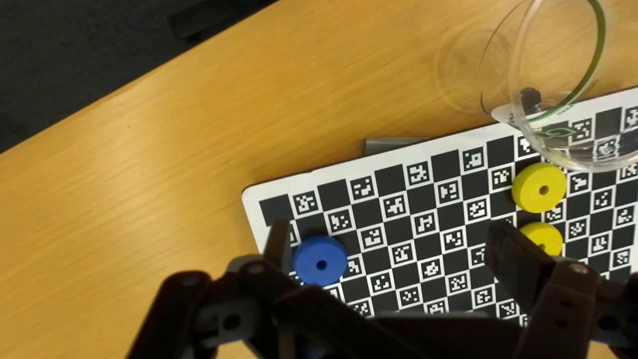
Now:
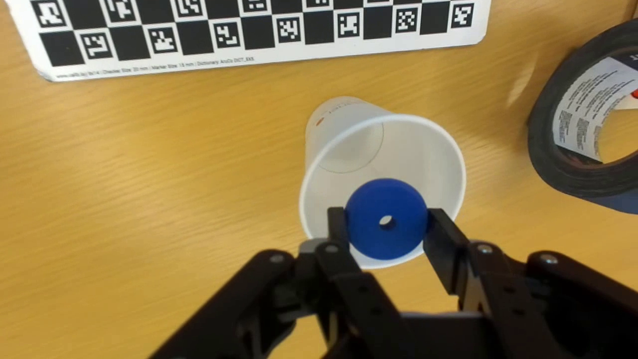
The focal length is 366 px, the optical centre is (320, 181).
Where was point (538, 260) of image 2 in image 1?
on the gripper
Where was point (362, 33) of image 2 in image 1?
hidden
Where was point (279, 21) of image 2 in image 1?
hidden
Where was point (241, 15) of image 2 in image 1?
hidden
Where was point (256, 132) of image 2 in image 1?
out of view
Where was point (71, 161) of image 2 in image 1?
out of view
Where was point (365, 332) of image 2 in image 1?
on the gripper
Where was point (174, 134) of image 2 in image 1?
out of view
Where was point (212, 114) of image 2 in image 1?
out of view
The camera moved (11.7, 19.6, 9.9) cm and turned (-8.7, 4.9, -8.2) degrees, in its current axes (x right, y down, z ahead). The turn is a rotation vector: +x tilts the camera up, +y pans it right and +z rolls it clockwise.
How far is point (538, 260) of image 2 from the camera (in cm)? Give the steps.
In image 1: it moves with the camera, so can't triangulate
Estimated depth ≈ 11.8 cm
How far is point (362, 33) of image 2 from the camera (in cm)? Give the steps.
In image 1: hidden, so can't triangulate
Estimated depth ≈ 24.8 cm
